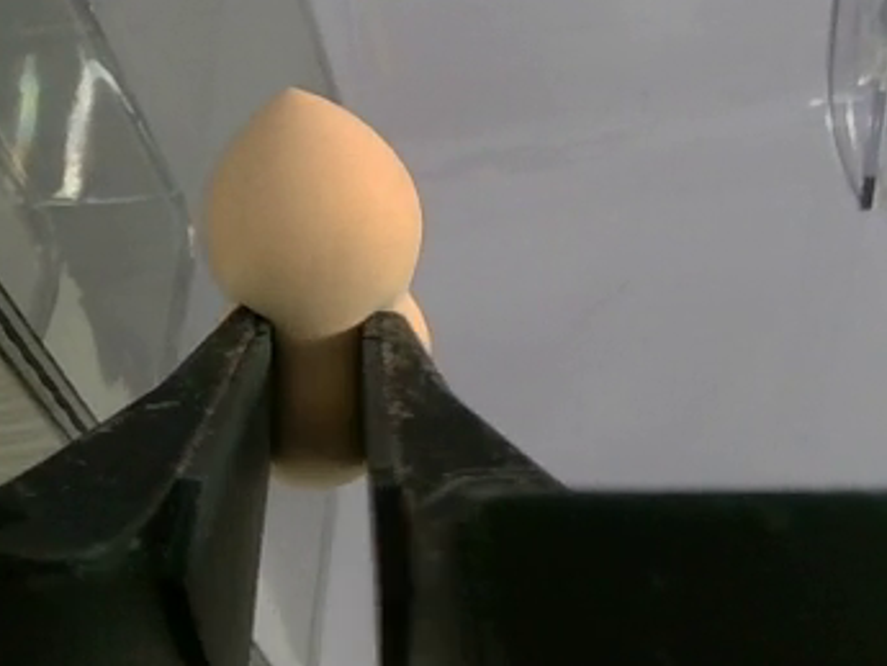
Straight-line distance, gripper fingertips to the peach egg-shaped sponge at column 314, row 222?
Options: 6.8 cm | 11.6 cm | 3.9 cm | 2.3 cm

2.3 cm

